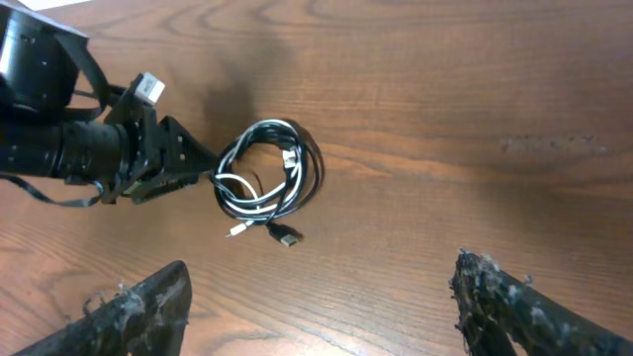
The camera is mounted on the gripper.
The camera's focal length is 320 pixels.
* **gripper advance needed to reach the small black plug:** 22.1 centimeters.
